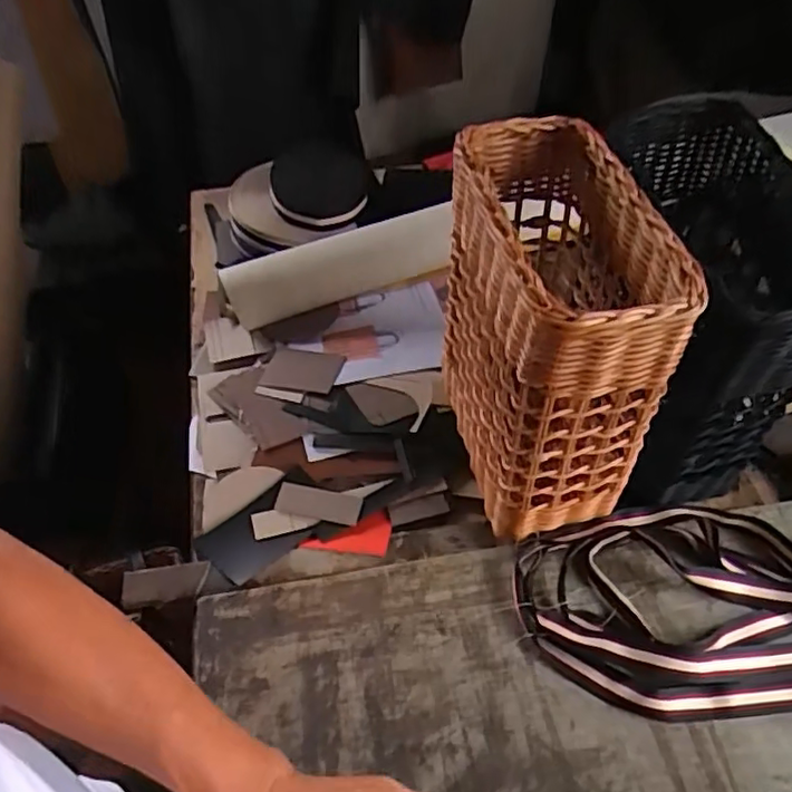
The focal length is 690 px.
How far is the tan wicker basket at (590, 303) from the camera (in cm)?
63.5
